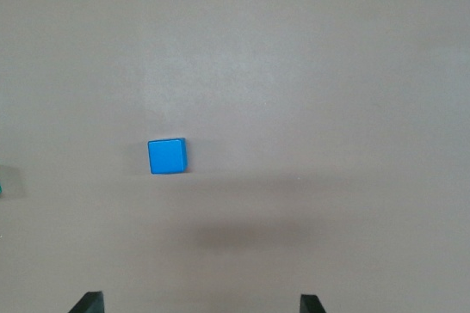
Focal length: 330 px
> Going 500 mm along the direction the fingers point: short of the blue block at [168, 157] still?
no
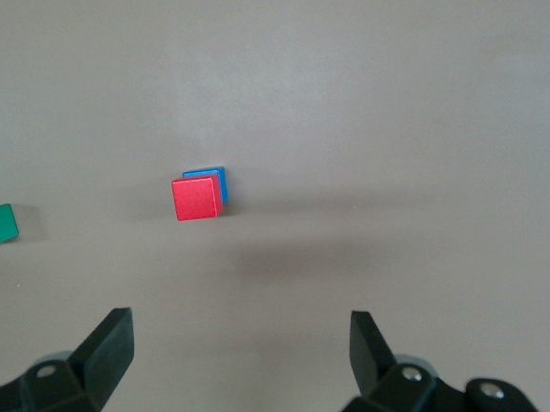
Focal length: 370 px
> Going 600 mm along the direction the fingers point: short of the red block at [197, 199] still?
no
